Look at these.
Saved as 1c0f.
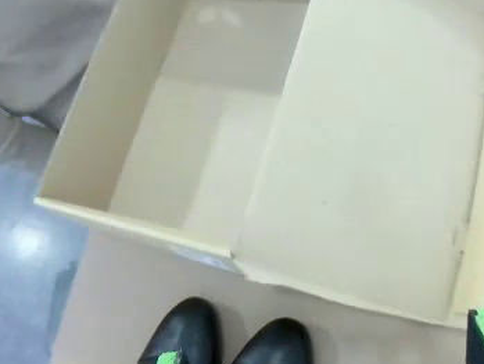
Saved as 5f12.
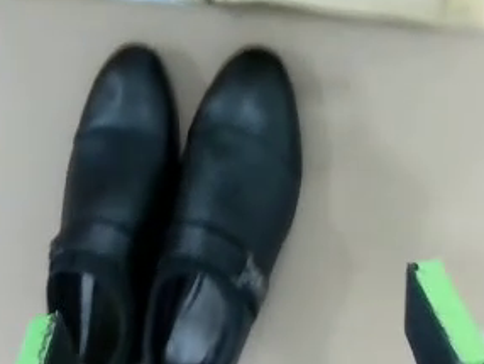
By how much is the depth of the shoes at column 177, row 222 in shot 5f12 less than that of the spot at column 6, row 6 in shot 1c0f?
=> 15.1 cm
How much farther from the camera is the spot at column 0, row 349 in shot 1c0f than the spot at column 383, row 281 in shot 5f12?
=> 113.2 cm
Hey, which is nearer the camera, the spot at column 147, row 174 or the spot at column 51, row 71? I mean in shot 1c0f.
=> the spot at column 147, row 174
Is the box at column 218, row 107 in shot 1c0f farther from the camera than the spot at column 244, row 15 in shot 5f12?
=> yes
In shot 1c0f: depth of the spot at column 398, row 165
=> 42.9 cm
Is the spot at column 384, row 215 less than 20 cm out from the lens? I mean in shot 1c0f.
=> no
